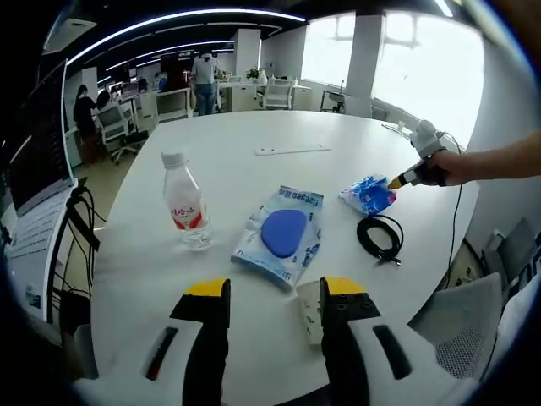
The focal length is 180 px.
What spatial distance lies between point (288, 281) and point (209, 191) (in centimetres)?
27.0

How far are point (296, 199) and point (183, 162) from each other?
249 mm

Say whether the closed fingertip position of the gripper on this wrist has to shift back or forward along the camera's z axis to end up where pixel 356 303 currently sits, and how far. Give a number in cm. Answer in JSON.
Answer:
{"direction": "back", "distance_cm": 4.8}

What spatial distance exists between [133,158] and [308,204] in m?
2.763

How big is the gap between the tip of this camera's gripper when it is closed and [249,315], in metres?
0.138

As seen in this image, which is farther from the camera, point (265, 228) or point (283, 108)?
point (283, 108)

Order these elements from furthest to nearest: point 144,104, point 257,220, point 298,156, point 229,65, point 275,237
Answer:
point 229,65, point 144,104, point 298,156, point 257,220, point 275,237

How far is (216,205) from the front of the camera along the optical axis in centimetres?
36.3

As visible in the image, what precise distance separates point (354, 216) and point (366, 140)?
63.0cm

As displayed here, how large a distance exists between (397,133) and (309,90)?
2.450 metres

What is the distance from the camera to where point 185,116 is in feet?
5.808

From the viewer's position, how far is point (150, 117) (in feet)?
10.758

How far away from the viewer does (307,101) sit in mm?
3110

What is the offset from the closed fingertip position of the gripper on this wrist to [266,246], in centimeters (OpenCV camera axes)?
(-1.3, 2.4, 16.5)

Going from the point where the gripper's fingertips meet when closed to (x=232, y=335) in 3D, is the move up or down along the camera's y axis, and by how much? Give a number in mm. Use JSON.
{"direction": "down", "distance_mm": 125}

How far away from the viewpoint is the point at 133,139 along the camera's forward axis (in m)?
2.098

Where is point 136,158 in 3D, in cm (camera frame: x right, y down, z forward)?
(-52.4, -16.2, 50.5)

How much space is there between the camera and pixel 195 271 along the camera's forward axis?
247 mm

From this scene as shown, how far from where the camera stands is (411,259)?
283mm

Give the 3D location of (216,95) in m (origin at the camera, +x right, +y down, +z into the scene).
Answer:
(-0.973, -1.750, 2.445)

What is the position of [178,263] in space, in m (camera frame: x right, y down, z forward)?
(-0.161, 0.102, 0.251)

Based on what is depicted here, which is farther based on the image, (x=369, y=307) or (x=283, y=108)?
(x=283, y=108)

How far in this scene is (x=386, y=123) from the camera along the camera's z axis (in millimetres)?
1390

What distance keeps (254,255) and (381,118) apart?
2846 mm

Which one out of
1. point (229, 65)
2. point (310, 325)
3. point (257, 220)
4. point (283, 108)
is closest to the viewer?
point (310, 325)

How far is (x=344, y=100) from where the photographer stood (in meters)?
1.319
